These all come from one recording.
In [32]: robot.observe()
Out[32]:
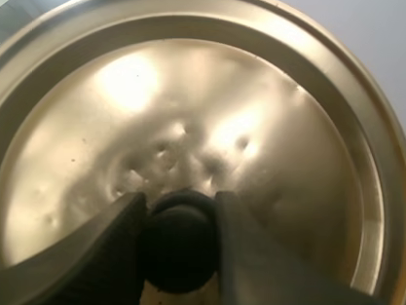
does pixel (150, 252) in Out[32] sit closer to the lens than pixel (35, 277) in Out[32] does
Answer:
no
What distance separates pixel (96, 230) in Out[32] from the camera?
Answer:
Judging by eye, pixel (96, 230) in Out[32] is 95 mm from the camera.
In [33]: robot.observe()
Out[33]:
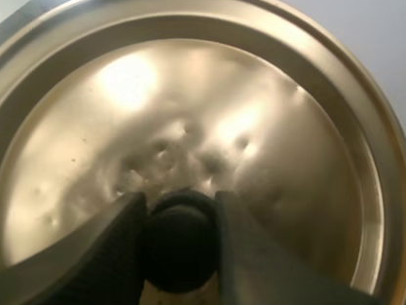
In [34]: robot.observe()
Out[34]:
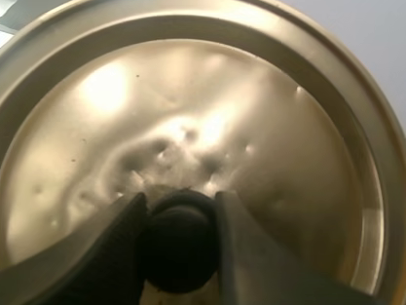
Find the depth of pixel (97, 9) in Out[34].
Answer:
Measured from the camera, pixel (97, 9) in Out[34] is 147 mm away.
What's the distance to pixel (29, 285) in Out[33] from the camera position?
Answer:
From the lens, pixel (29, 285) in Out[33] is about 67 mm away.
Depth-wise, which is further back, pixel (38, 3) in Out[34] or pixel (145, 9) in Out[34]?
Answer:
Seen from the camera, of pixel (38, 3) in Out[34] and pixel (145, 9) in Out[34] the further one is pixel (38, 3) in Out[34].
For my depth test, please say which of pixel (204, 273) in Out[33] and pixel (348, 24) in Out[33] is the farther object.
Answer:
Comparing pixel (204, 273) in Out[33] with pixel (348, 24) in Out[33], the object at greater depth is pixel (348, 24) in Out[33].
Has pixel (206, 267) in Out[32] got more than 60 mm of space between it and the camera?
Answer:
yes
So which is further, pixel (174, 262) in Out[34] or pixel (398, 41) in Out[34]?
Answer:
Of pixel (174, 262) in Out[34] and pixel (398, 41) in Out[34], the one farther from the camera is pixel (398, 41) in Out[34].
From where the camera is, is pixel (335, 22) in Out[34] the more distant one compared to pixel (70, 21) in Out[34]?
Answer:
yes
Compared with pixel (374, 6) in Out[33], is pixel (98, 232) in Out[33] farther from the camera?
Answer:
no
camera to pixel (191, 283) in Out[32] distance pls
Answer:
The distance from the camera to pixel (191, 283) in Out[32] is 113 mm.
